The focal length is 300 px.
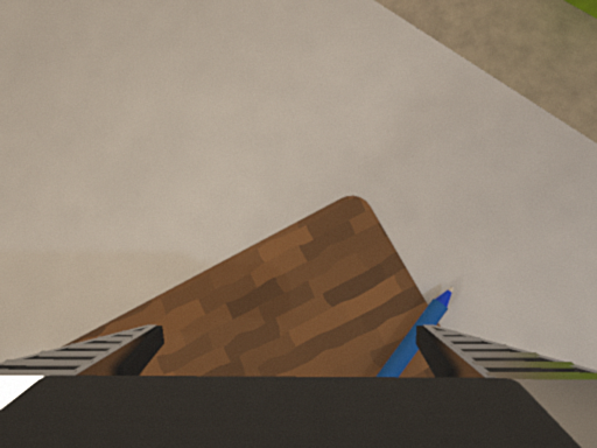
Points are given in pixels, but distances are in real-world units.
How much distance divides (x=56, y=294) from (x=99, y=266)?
0.120 feet

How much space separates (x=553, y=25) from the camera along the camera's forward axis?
989 mm

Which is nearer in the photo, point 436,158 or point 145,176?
point 436,158

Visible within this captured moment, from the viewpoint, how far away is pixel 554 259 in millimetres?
181

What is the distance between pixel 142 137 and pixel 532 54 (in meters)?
1.253

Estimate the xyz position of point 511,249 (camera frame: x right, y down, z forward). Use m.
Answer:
(0.129, 0.015, 0.184)

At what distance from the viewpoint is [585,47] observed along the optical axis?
0.965 meters

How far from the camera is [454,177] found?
7.68 inches

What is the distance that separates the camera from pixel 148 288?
207 mm

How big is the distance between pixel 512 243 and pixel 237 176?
181 millimetres

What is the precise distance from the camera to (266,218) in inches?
8.08

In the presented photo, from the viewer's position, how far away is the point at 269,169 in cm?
21.1

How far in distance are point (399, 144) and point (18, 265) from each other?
0.938ft

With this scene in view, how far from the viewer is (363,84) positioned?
0.697 ft

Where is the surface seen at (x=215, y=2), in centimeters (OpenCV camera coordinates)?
(-6.5, -17.4, 23.8)

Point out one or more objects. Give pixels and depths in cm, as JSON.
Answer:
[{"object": "pen", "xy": [408, 341], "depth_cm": 17.4}]

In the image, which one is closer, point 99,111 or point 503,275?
point 503,275
